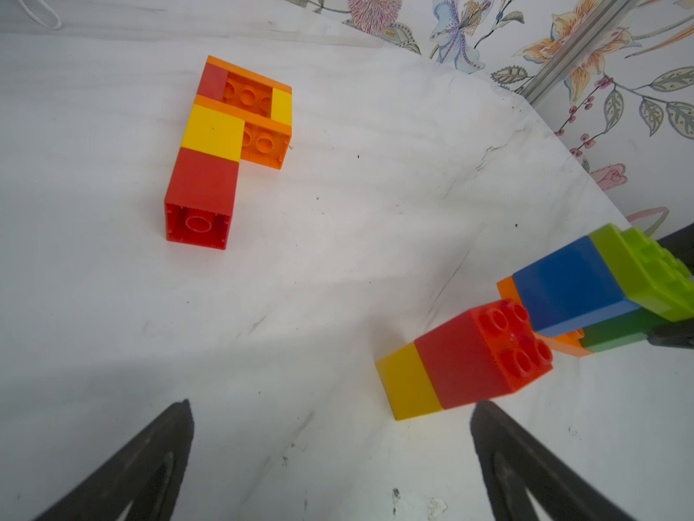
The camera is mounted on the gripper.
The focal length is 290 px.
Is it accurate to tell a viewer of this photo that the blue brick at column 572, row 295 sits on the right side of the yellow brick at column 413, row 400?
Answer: yes
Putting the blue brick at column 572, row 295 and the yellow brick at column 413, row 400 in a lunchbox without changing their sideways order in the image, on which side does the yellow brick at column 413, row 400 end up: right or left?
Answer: left
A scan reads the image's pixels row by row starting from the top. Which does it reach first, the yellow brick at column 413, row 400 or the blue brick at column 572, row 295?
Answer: the blue brick
